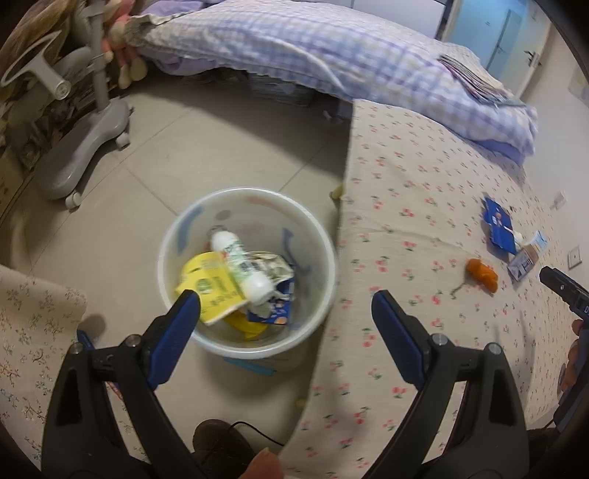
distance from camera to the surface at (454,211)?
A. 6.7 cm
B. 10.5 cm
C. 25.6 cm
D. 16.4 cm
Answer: C
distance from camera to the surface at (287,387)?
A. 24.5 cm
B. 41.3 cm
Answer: B
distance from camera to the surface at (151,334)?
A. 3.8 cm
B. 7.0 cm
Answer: B
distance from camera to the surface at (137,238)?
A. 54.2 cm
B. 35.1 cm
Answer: A
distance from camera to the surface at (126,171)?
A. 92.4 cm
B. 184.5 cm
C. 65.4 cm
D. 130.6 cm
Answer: C
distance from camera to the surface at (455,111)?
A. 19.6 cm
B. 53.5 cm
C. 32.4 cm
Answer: C
